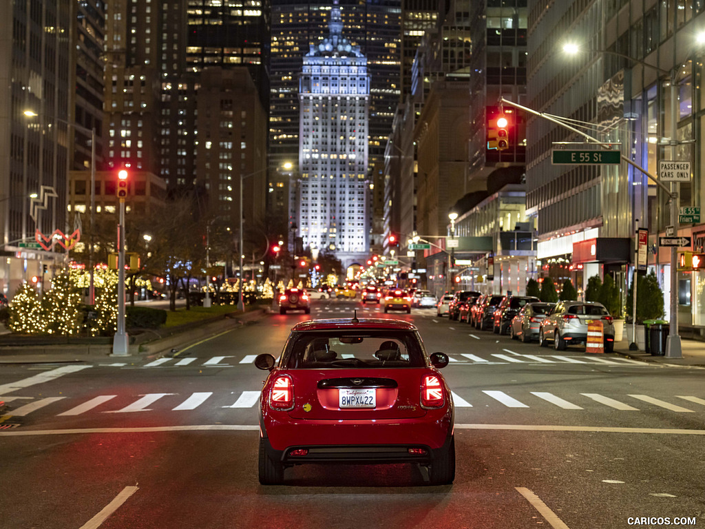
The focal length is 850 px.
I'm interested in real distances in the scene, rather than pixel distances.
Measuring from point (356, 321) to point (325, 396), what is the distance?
105cm

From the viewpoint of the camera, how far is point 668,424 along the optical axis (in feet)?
40.4

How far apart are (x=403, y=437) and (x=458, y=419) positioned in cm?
523

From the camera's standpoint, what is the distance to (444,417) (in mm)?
7746

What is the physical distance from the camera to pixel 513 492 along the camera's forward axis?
783 cm

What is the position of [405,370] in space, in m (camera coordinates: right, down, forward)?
(0.49, 0.99, 7.92)

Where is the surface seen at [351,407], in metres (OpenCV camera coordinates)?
(-0.01, 1.30, 7.71)

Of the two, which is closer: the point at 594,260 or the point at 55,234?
the point at 594,260

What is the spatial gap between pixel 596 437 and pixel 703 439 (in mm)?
1365

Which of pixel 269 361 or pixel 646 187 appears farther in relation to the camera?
pixel 646 187

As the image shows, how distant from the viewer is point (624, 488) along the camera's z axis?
804cm

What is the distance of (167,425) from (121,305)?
13.7 m

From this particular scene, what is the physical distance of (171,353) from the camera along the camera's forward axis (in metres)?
26.8

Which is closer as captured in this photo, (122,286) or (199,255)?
(122,286)

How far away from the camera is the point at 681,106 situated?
124 ft

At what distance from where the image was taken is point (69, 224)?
224ft

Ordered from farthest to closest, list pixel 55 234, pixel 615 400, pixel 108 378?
pixel 55 234, pixel 108 378, pixel 615 400

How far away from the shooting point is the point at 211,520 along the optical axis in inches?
271

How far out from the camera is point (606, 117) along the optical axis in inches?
1882

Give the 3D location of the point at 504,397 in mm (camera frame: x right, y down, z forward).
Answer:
(2764, 2415, 15414)

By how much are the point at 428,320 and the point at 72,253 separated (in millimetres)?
21421

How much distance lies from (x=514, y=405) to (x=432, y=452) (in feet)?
22.9

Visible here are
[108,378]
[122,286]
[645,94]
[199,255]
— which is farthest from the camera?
[199,255]
